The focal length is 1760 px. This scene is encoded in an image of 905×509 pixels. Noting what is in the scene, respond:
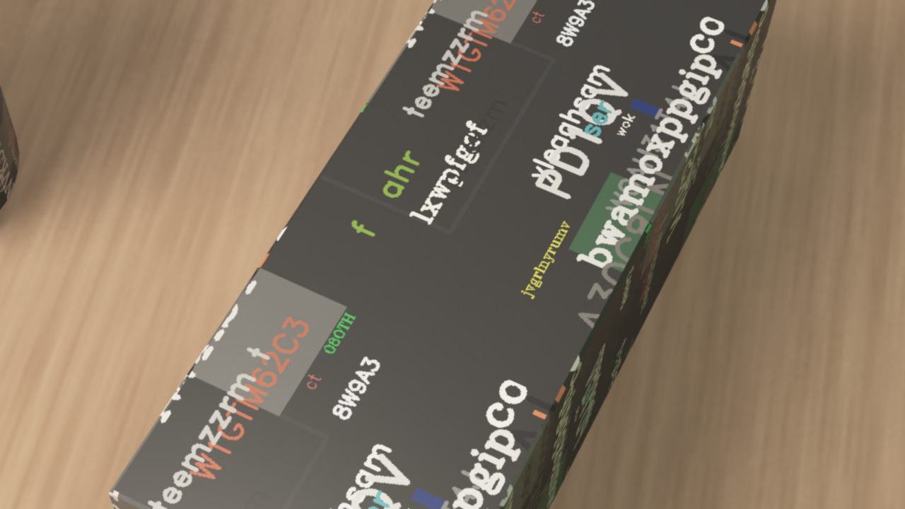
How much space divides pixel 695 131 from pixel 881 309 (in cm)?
9.4

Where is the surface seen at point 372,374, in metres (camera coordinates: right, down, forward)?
(-0.017, 0.026, 0.377)

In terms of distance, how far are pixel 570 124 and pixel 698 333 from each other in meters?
0.08

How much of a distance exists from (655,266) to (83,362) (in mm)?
150

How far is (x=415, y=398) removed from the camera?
0.37 meters

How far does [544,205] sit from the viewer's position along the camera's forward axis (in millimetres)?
401

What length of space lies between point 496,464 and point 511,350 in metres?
0.03

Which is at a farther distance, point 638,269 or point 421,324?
point 638,269

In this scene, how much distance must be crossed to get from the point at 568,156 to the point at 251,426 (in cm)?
9.9

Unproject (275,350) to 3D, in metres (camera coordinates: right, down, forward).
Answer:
(-0.038, 0.021, 0.379)

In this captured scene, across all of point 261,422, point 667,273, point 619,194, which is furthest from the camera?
point 667,273

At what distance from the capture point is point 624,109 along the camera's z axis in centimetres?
41.6

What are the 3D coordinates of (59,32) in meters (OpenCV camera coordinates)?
(-0.115, -0.065, 0.516)

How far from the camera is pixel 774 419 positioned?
0.45 meters

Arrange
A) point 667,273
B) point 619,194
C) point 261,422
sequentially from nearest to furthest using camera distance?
1. point 261,422
2. point 619,194
3. point 667,273

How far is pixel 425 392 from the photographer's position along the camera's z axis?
37.5 cm

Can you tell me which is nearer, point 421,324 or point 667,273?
point 421,324

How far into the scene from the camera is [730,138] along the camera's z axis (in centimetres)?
48.2

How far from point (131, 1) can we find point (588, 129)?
17.5 centimetres

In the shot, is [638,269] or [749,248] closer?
[638,269]

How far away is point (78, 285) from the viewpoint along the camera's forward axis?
47.0 cm

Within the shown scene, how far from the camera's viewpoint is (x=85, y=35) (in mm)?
516

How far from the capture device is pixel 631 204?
15.82 inches
